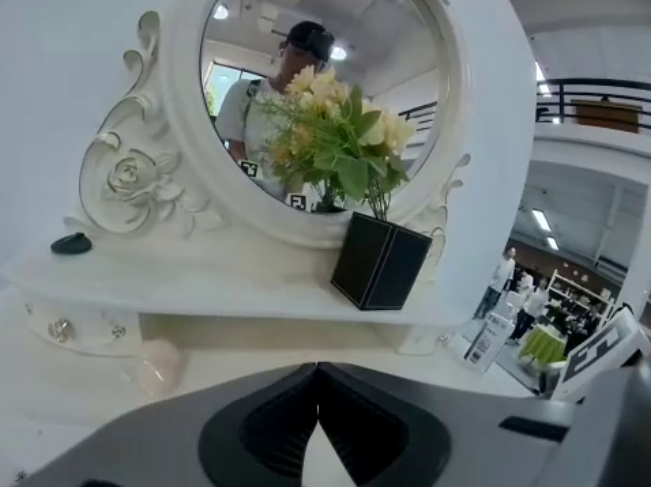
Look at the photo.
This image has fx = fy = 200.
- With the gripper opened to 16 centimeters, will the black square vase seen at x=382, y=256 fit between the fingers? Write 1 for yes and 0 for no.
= 1
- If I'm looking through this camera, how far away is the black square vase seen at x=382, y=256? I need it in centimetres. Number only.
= 24.1
